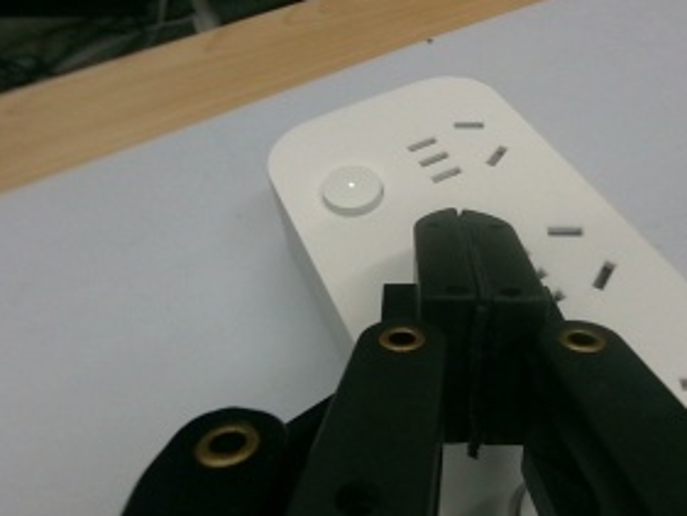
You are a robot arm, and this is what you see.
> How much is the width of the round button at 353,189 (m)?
~0.015 m
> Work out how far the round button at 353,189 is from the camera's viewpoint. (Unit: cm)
~13.1 cm
